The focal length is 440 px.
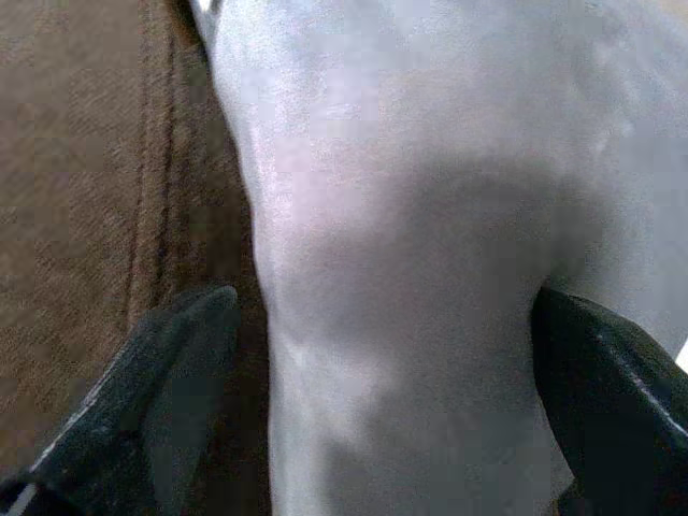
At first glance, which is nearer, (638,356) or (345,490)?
(638,356)

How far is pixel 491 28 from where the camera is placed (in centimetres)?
9.7

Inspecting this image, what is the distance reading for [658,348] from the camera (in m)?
0.072

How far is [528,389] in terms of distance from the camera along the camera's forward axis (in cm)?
9.5

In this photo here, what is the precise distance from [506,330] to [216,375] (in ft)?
0.207

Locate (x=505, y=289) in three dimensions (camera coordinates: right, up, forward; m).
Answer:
(0.033, -0.006, 0.091)

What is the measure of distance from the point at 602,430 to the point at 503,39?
0.082m

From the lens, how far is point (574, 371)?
0.083m

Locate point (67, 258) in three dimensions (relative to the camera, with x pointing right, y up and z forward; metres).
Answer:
(-0.078, 0.001, 0.123)

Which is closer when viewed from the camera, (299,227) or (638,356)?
(638,356)

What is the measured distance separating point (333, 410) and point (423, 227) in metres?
0.045

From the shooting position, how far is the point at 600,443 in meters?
0.075

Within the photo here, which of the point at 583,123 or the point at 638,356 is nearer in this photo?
the point at 638,356

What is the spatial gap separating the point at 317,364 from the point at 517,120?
0.068 metres

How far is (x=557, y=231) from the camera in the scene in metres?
0.095

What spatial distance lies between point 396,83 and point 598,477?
0.271ft

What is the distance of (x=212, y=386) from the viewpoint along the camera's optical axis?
0.095 meters

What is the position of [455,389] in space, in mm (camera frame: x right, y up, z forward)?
(23, -27, 91)

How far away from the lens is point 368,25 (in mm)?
95

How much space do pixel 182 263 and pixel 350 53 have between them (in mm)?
79

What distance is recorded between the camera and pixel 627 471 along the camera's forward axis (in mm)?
69
